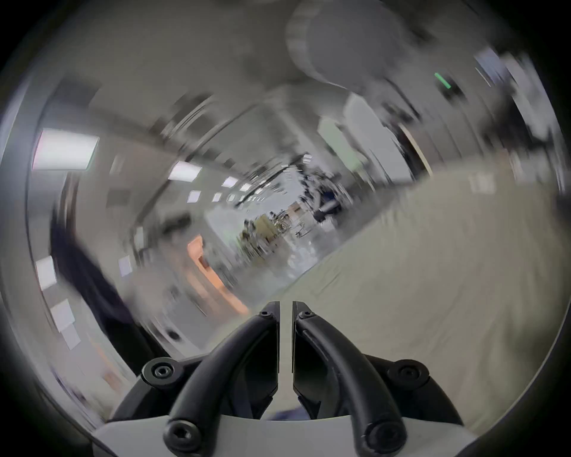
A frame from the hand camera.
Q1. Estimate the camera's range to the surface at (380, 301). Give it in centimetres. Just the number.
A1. 39.3

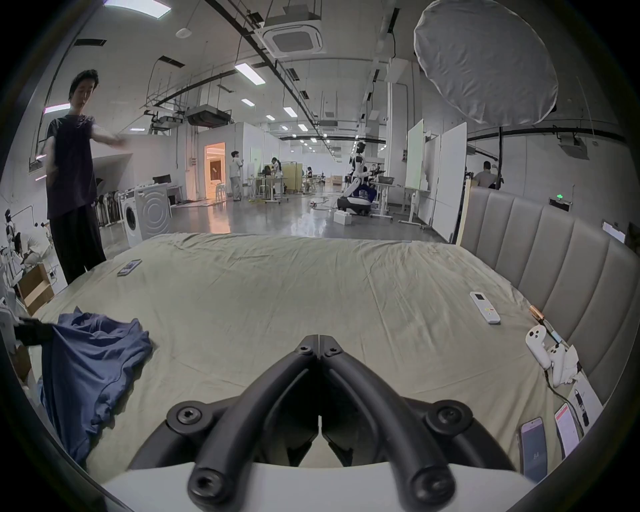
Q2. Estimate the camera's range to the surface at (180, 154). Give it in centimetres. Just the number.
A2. 520.0

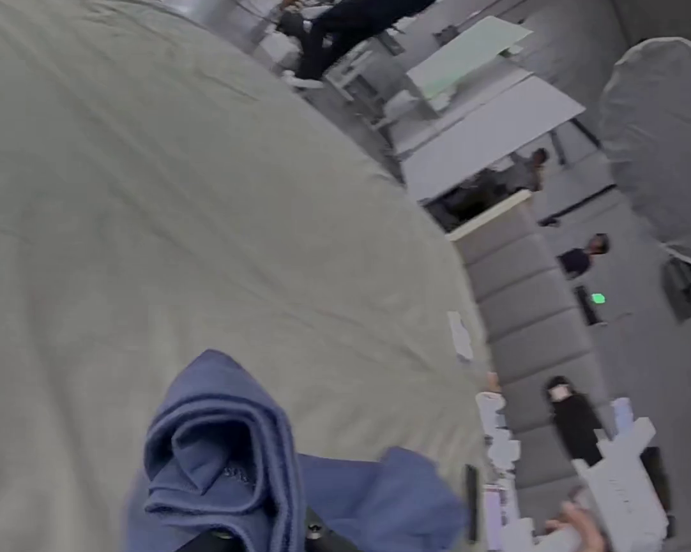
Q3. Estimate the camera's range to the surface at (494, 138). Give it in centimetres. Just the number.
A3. 290.3

